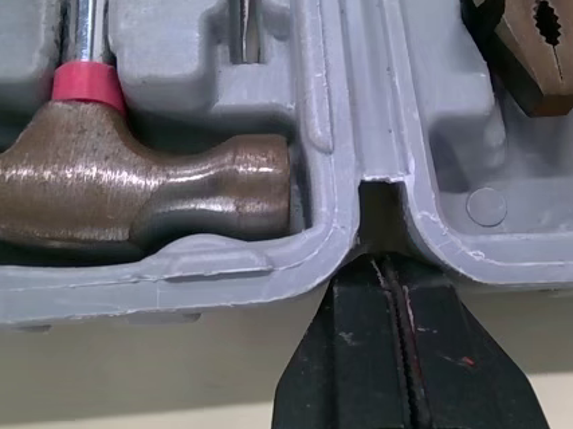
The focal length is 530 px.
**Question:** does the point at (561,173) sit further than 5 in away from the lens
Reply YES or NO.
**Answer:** NO

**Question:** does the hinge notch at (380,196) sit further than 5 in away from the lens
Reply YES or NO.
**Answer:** NO

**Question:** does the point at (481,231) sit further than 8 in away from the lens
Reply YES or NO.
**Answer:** NO

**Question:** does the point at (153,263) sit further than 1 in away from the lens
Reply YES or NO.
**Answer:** YES

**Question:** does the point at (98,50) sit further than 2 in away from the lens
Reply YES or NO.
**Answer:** YES

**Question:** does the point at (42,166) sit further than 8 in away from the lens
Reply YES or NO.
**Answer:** NO

